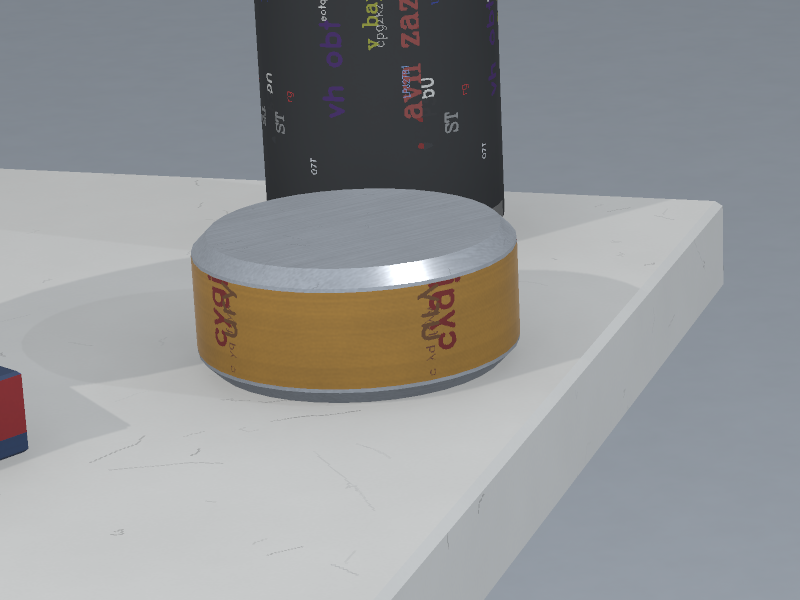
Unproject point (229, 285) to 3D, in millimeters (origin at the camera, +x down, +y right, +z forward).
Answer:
(-4, -43, 629)

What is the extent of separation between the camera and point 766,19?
4.699 m

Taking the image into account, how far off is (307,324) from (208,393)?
3.8 cm

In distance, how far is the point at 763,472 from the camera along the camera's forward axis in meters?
2.503

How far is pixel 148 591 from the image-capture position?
0.523m

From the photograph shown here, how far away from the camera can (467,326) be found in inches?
24.80

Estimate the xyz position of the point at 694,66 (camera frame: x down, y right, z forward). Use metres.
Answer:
(-0.402, 0.507, 4.333)

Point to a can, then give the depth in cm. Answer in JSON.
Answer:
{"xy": [356, 294], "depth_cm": 61.6}

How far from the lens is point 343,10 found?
2.363 feet

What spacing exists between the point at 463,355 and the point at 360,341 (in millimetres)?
28

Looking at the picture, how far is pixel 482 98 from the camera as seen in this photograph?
74.3 centimetres

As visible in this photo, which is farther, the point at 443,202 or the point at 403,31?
the point at 403,31

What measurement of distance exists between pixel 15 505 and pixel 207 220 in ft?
0.791

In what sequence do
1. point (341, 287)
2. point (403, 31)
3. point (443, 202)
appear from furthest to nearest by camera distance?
1. point (403, 31)
2. point (443, 202)
3. point (341, 287)

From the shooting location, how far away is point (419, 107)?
0.729m

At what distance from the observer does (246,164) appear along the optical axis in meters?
3.812

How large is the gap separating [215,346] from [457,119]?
13.2cm

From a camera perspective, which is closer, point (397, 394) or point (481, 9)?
point (397, 394)
